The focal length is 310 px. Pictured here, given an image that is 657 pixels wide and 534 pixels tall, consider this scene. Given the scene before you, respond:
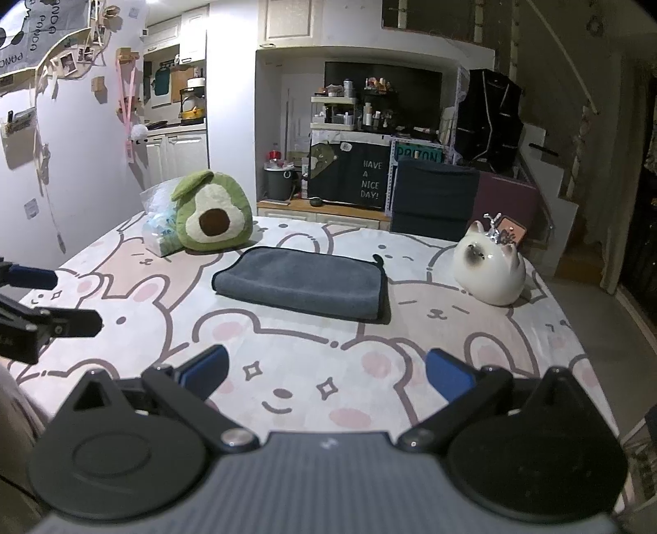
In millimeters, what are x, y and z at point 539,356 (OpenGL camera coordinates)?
(353, -129, -409)

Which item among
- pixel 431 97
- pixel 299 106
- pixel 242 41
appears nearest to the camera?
pixel 242 41

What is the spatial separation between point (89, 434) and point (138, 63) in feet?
4.835

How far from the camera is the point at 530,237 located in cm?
203.4

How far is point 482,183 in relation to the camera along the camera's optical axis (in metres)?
1.704

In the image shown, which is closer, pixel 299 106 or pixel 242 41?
pixel 242 41

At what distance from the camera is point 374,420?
33.1 cm

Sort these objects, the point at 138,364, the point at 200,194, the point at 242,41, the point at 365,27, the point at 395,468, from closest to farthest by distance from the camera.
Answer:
1. the point at 395,468
2. the point at 138,364
3. the point at 200,194
4. the point at 365,27
5. the point at 242,41

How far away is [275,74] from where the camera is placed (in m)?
2.089

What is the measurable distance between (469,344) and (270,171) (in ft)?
7.179

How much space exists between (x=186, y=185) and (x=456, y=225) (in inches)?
46.36

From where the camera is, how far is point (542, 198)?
1844 mm

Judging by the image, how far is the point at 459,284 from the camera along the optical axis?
1.921 feet

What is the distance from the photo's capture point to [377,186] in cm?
220.6

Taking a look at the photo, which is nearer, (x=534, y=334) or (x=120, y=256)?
(x=534, y=334)

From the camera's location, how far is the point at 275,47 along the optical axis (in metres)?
1.677

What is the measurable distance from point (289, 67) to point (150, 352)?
8.502 ft

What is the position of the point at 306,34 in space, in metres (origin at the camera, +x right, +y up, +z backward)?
(-0.151, 1.676, -1.590)

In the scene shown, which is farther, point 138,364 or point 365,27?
point 365,27

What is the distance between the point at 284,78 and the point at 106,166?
1.868 meters

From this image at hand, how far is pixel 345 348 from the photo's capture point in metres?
0.431

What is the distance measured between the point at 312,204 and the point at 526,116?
1794mm

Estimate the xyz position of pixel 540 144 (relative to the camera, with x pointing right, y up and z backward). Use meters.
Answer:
(1.513, 0.961, -1.629)
